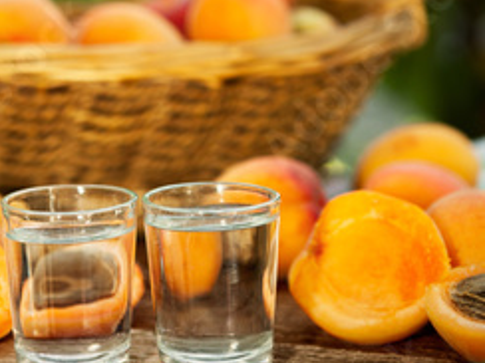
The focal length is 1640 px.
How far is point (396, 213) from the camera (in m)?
0.543
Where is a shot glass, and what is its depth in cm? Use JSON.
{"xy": [70, 282], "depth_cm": 51.2}
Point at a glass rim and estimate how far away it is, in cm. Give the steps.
Position in the image: (68, 213)
Endpoints: (0, 203), (136, 199)
Size in pixels = sqrt((136 - 0)^2 + (203 - 199)^2) = 136 px
Actual size ≈ 4.4 cm
Depth = focal length * actual size / size in pixels = 1640 * 4.4 / 136 = 53.1 cm
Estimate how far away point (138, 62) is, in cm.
69.4
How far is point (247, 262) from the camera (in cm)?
51.0
